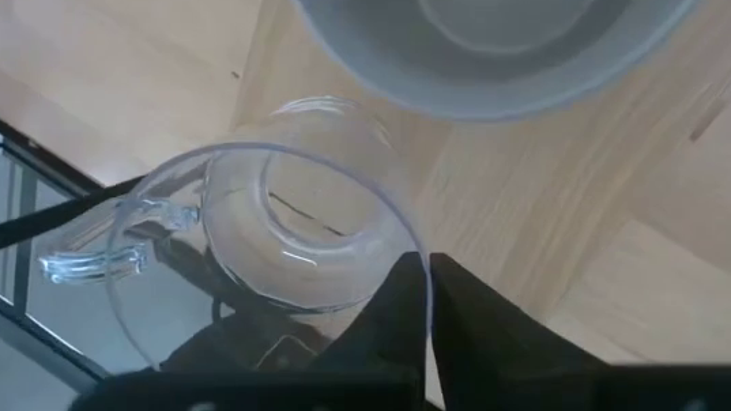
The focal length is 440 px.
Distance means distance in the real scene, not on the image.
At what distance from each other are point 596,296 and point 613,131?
109mm

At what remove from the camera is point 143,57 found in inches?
12.13

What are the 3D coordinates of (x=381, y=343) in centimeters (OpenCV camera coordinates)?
(0.2, 2.0, 6.3)

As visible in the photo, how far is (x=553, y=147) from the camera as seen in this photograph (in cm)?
19.1

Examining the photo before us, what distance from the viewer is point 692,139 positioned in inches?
8.04

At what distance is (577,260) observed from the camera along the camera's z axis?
20.3 centimetres

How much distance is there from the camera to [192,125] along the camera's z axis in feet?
1.02

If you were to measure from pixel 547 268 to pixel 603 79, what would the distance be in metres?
0.13

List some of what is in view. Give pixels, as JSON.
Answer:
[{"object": "clear glass", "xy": [268, 242]}]

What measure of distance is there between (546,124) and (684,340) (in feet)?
0.51

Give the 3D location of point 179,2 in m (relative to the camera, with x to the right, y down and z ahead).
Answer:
(-0.117, -0.128, 0.284)

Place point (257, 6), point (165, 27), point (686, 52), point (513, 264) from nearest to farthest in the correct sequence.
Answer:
point (686, 52), point (513, 264), point (257, 6), point (165, 27)

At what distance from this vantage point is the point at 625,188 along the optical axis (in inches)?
7.29

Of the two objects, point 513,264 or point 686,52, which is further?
point 513,264

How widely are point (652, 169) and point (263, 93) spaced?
0.614 feet

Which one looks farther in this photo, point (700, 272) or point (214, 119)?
point (214, 119)

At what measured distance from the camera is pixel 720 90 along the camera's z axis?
16.1 cm

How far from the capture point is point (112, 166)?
354 mm
